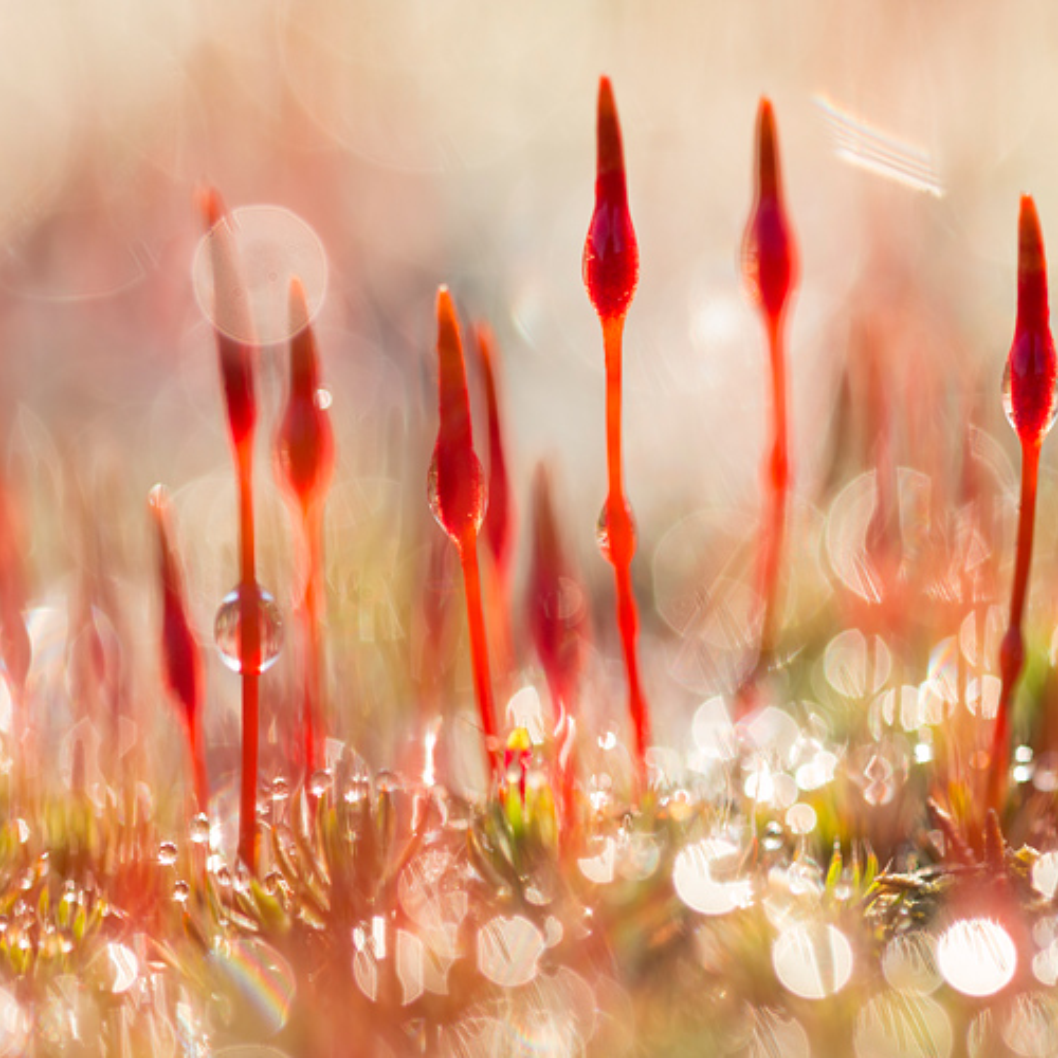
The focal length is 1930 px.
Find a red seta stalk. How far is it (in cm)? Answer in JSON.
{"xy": [614, 305], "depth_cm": 4.1}
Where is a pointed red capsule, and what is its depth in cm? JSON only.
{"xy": [229, 318], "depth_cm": 3.7}
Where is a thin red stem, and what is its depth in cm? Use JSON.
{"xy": [625, 544], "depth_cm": 4.1}
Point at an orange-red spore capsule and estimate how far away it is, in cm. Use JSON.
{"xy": [610, 221], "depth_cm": 4.1}
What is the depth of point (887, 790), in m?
0.04
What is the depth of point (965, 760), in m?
0.04
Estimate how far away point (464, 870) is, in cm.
3.8
